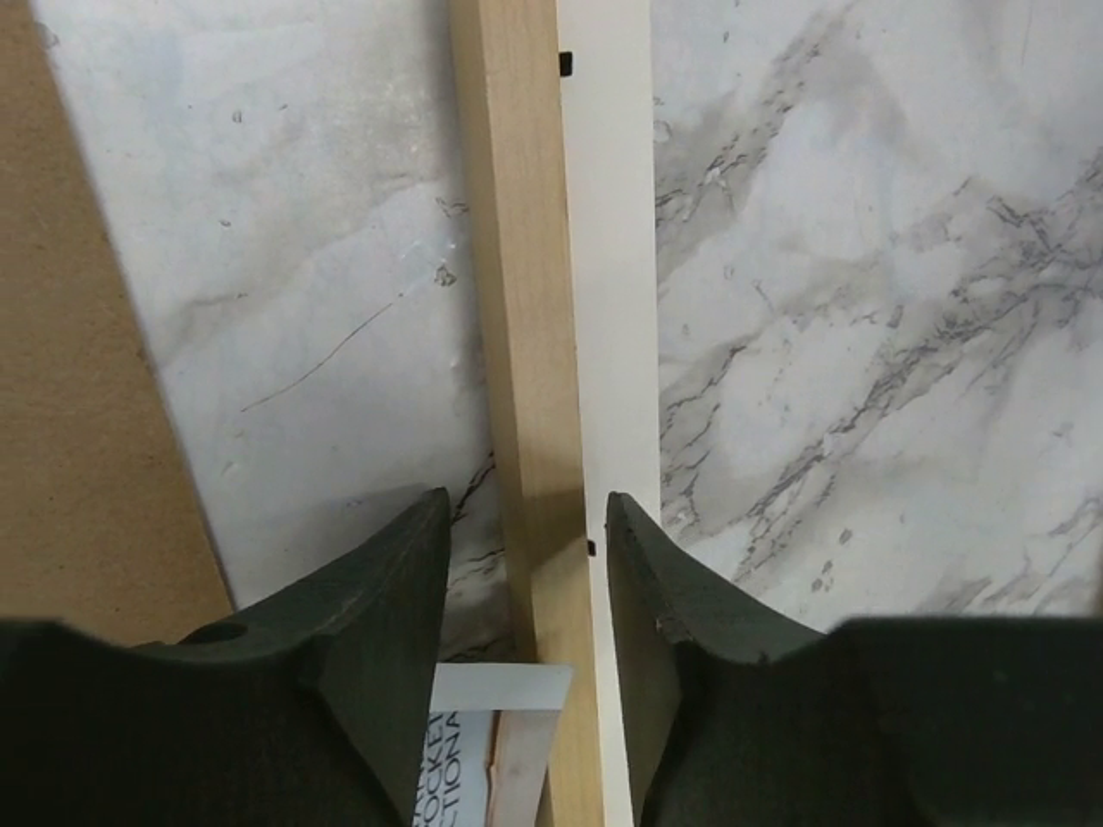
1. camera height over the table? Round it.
It's 0.14 m up.
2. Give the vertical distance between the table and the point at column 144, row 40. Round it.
It's 0.00 m up.
